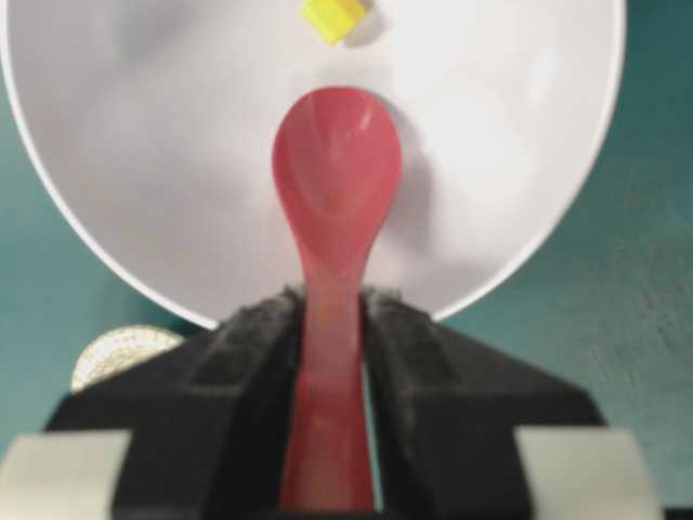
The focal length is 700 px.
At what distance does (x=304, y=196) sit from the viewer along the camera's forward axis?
18.3 centimetres

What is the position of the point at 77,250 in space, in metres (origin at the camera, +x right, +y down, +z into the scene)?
(-0.100, -0.008, 0.265)

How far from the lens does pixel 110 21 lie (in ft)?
0.69

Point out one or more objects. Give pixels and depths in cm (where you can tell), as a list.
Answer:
- block (334, 20): 20.8 cm
- spoon (338, 174)
- bowl (162, 142): 21.8 cm

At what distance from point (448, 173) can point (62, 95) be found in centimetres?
11.4

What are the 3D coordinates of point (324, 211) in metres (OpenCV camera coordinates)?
(-0.005, -0.015, 0.181)

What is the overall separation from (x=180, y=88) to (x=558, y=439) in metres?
0.18

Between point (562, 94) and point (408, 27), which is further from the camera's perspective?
point (408, 27)

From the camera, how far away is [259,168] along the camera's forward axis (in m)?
0.23

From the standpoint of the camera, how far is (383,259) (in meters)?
0.21

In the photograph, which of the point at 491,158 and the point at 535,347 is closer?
the point at 491,158

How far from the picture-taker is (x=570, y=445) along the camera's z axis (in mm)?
78

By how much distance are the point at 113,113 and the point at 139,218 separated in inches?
1.31

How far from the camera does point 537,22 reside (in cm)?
18.9

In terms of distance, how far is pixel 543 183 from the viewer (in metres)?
0.18

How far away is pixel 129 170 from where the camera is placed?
20.9 centimetres

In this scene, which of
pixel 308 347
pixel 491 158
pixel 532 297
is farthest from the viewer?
pixel 532 297

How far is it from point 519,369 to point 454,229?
4.10 inches
